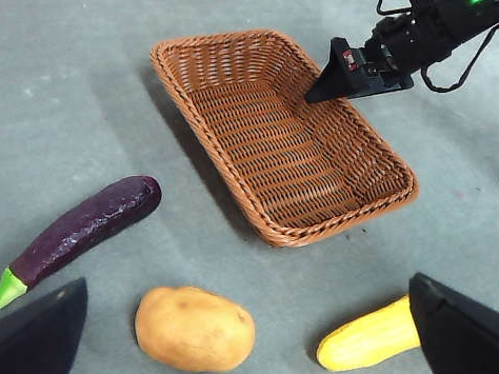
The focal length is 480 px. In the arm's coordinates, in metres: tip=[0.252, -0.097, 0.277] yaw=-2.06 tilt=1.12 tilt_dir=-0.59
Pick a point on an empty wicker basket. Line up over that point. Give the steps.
Empty wicker basket: pixel (331, 230)
Going straight down, the gripper lands: below the image
Offset right in the image: about 0.117 m
Offset up in the image: about 0.199 m
Image right, in the arm's axes = (cos(yaw), sin(yaw)) = (cos(-2.06), sin(-2.06)) = (-0.470, -0.883)
Image up, in the arm's axes = (-sin(yaw), cos(yaw)) = (0.883, -0.470)
Move = offset right * image right + offset up * image up = 0.117 * (-0.470, -0.883) + 0.199 * (0.883, -0.470) = (0.121, -0.197) m
Target = tip + move = (0.252, -0.097) + (0.121, -0.197) = (0.373, -0.294) m
Length of the move = sqrt(0.121^2 + (-0.197)^2) = 0.231 m
Lined up already (within 0.02 m)? 0.231 >= 0.02, so no
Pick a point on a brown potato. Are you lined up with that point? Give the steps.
Brown potato: pixel (195, 330)
Going straight down, the gripper lands: below the image
Offset right in the image: about 0.004 m
Offset up in the image: about 0.095 m
Image right, in the arm's axes = (cos(yaw), sin(yaw)) = (cos(-2.06), sin(-2.06)) = (-0.470, -0.883)
Image up, in the arm's axes = (-sin(yaw), cos(yaw)) = (0.883, -0.470)
Move = offset right * image right + offset up * image up = 0.004 * (-0.470, -0.883) + 0.095 * (0.883, -0.470) = (0.082, -0.048) m
Target = tip + move = (0.252, -0.097) + (0.082, -0.048) = (0.334, -0.145) m
Length of the move = sqrt(0.082^2 + (-0.048)^2) = 0.095 m
Lined up (within 0.02 m)? 0.095 >= 0.02, so no
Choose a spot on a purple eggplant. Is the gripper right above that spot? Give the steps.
Purple eggplant: pixel (85, 227)
Going straight down, the gripper lands: below the image
Offset right in the image: about -0.094 m
Offset up in the image: about 0.185 m
Image right, in the arm's axes = (cos(yaw), sin(yaw)) = (cos(-2.06), sin(-2.06)) = (-0.470, -0.883)
Image up, in the arm's axes = (-sin(yaw), cos(yaw)) = (0.883, -0.470)
Move = offset right * image right + offset up * image up = -0.094 * (-0.470, -0.883) + 0.185 * (0.883, -0.470) = (0.208, -0.004) m
Target = tip + move = (0.252, -0.097) + (0.208, -0.004) = (0.460, -0.101) m
Length of the move = sqrt(0.208^2 + (-0.004)^2) = 0.208 m
Lined up (within 0.02 m)? 0.208 >= 0.02, so no
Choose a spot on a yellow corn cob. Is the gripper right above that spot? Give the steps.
Yellow corn cob: pixel (368, 336)
Going straight down, the gripper lands: below the image
Offset right in the image: about 0.150 m
Offset up in the image: about 0.116 m
Image right, in the arm's axes = (cos(yaw), sin(yaw)) = (cos(-2.06), sin(-2.06)) = (-0.470, -0.883)
Image up, in the arm's axes = (-sin(yaw), cos(yaw)) = (0.883, -0.470)
Move = offset right * image right + offset up * image up = 0.150 * (-0.470, -0.883) + 0.116 * (0.883, -0.470) = (0.032, -0.187) m
Target = tip + move = (0.252, -0.097) + (0.032, -0.187) = (0.284, -0.284) m
Length of the move = sqrt(0.032^2 + (-0.187)^2) = 0.190 m
Lined up (within 0.02 m)? 0.190 >= 0.02, so no
